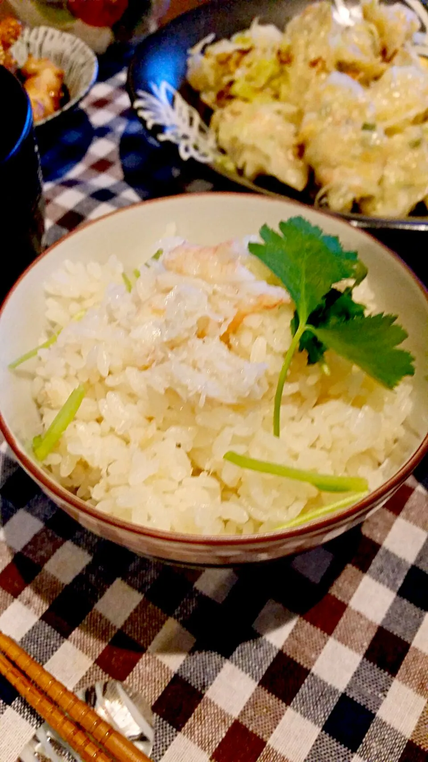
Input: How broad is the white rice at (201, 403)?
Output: Looks like 0.104 meters.
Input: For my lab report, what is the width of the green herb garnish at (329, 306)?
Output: I'd estimate 0.042 meters.
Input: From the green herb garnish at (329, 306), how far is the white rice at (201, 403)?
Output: Roughly 0.048 meters in a straight line.
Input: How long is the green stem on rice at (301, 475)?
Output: Maybe 0.038 meters.
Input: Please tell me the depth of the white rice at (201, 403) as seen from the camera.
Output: Somewhere near 0.210 meters.
